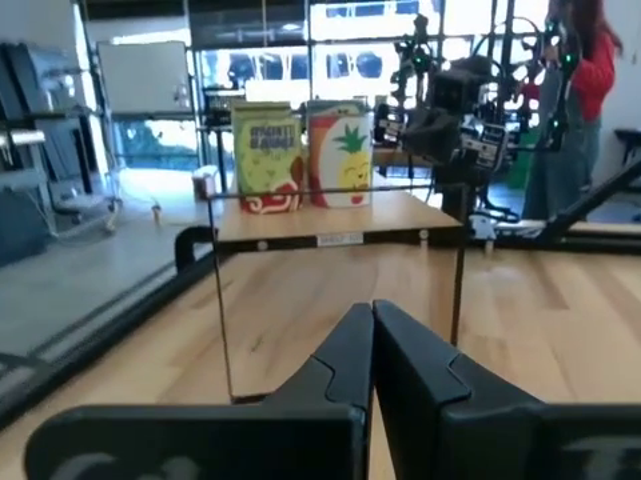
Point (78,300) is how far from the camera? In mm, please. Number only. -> 2555
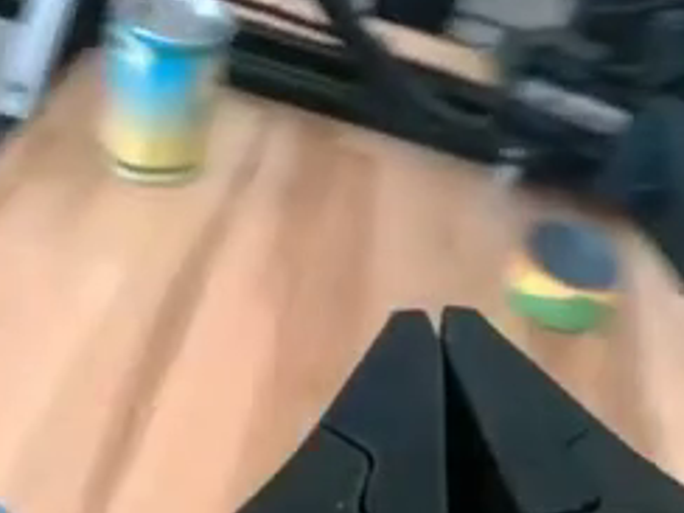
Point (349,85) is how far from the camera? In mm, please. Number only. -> 642
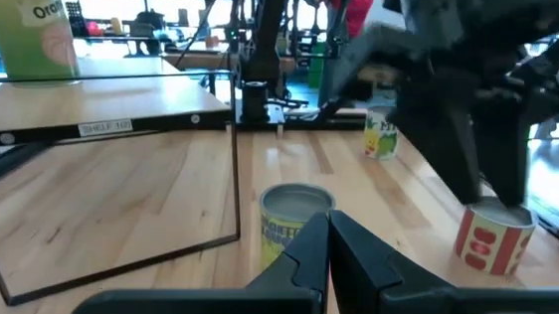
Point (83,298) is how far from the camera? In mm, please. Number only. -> 277
